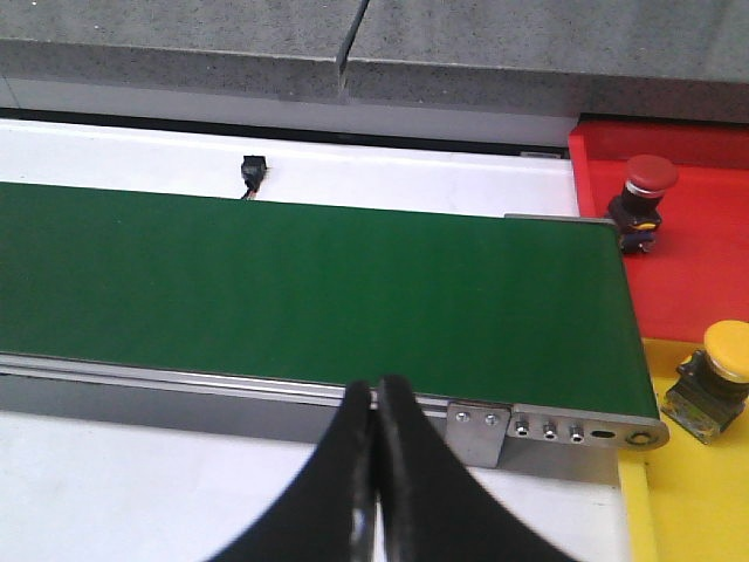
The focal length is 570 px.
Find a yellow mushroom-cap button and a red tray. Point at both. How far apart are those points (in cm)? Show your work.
Yellow mushroom-cap button: pixel (727, 338), depth ≈ 32.5 cm
Red tray: pixel (691, 283), depth ≈ 45.1 cm
Gap across the image ≈ 5.6 cm
Depth gap = 45.1 - 32.5 = 12.6 cm
Straight-line distance = √(gap across the image² + depth gap²) = √(5.6² + 12.6²) = 13.8 cm
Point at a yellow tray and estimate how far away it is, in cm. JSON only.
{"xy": [685, 488], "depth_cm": 34.3}
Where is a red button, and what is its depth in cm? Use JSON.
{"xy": [651, 172], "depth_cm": 42.5}
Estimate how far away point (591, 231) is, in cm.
39.4
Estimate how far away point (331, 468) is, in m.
0.080
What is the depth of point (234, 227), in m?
0.405
